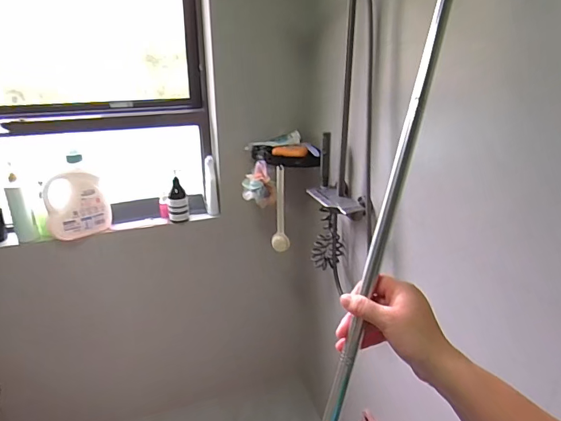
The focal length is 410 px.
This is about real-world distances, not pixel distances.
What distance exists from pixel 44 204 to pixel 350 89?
1085 mm

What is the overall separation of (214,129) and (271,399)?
3.990 ft

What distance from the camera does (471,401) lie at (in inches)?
15.23

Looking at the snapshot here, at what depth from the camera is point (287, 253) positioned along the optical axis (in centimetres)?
187.0

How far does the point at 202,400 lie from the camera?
1884 mm

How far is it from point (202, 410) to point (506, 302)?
1490 millimetres

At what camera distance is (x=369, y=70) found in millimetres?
1069

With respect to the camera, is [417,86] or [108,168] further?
[108,168]

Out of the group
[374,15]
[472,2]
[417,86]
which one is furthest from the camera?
[374,15]

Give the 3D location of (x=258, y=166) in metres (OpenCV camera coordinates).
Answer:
(-0.079, -0.161, 1.501)

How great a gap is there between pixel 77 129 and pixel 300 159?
787 millimetres

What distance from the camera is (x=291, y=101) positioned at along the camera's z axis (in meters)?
1.570

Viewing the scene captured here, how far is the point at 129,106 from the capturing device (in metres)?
1.539

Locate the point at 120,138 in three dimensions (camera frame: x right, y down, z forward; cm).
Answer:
(-58.1, -26.1, 148.5)

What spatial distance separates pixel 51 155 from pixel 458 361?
4.582ft

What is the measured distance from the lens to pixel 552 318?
0.764 meters

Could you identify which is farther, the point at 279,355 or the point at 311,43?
the point at 279,355

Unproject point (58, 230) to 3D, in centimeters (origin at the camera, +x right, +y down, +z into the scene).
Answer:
(-75.6, 6.9, 139.4)

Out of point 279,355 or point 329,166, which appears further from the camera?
point 279,355

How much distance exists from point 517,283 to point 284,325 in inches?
48.64

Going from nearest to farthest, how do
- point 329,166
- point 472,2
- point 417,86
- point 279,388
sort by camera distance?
point 417,86
point 472,2
point 329,166
point 279,388

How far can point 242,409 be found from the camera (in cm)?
186.4

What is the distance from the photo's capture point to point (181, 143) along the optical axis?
5.230 ft
